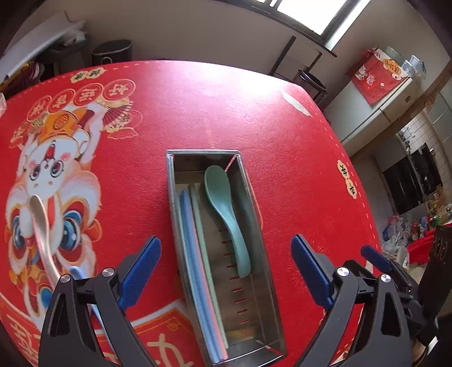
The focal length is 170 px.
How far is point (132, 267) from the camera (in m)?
0.076
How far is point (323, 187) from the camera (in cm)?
32.4
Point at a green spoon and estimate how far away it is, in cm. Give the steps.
Pixel: (215, 179)
Edge pixels: (211, 165), (242, 277)
Size in the image = √((242 - 211)² + (277 - 165)²) = 116 px
Real size ≈ 14.7 cm
Depth = focal length · real size / size in the image = 170 · 14.7 / 116 = 21.5 cm
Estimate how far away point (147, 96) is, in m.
0.275
